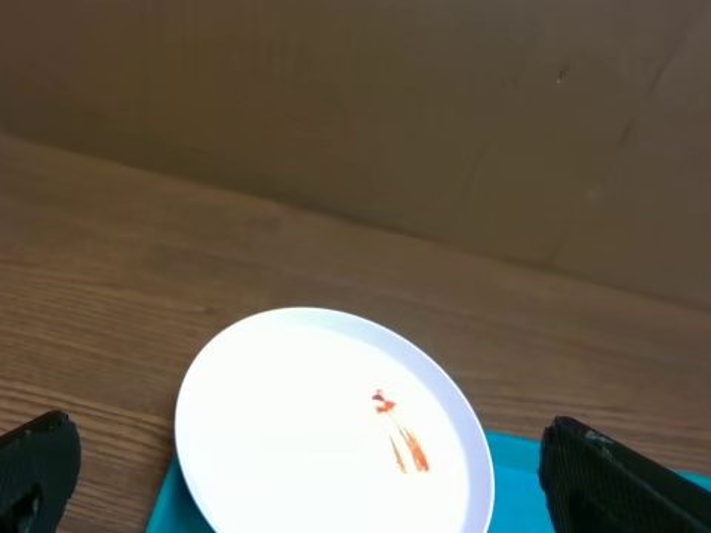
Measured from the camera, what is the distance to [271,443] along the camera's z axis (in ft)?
0.914

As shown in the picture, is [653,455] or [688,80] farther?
[688,80]

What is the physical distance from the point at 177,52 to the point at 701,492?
0.621 metres

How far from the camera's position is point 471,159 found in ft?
1.944

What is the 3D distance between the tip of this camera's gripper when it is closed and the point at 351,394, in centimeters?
23.4

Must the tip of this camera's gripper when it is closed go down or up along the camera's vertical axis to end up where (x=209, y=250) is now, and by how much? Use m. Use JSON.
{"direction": "up", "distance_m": 0.050}

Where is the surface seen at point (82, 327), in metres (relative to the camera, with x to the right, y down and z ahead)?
(-0.200, 0.045, 0.333)

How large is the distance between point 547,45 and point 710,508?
1.818 ft

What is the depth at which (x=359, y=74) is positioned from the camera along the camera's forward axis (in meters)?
0.547

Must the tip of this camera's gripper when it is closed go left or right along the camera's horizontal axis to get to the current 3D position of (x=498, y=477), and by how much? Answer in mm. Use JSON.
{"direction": "right", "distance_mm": 104}

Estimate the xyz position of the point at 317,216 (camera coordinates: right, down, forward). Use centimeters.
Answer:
(-4.9, -6.3, 61.2)

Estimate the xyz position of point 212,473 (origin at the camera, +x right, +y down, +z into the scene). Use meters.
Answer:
(-0.075, 0.109, 0.245)

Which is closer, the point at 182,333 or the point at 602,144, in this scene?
the point at 182,333

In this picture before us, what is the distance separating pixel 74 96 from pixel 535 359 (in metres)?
0.635

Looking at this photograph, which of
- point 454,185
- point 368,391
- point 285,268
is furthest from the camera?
point 454,185

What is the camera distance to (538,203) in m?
0.621

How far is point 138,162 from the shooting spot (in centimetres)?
63.5

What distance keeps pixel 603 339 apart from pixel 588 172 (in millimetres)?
200

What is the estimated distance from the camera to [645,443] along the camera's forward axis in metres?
0.407

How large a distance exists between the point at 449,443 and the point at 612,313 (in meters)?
0.392

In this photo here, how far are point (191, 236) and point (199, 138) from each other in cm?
18.2

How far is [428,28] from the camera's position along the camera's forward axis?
1.707 ft

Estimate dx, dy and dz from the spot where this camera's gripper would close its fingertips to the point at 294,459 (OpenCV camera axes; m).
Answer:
(-0.026, 0.078, 0.182)

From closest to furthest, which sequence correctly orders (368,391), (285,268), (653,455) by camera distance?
(368,391), (653,455), (285,268)

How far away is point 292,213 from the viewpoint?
0.602 metres

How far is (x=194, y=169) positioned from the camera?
2.058 feet

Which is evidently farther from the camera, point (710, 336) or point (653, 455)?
point (710, 336)
